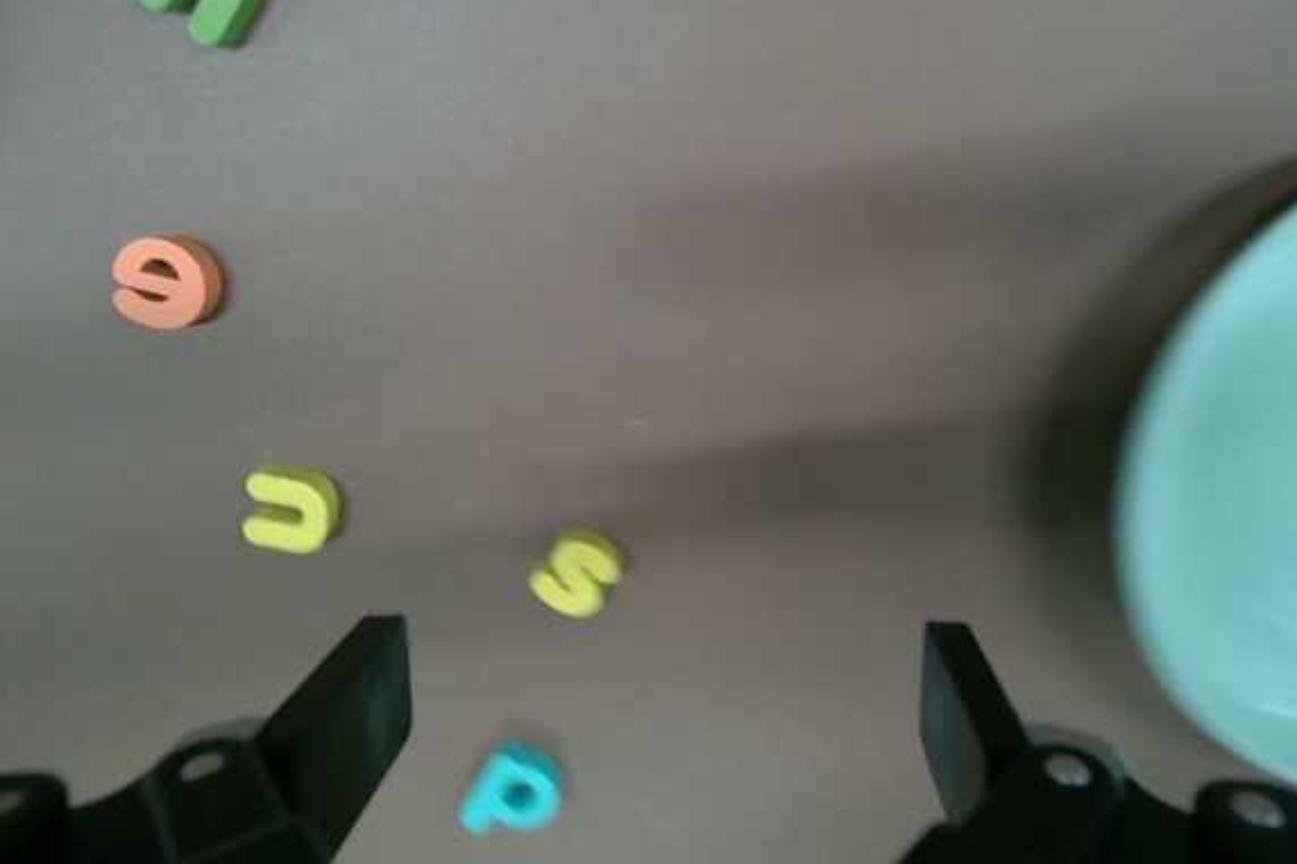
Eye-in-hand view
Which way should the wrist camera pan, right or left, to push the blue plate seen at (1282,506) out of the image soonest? left
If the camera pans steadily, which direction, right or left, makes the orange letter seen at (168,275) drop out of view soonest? right
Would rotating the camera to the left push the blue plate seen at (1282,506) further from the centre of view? yes
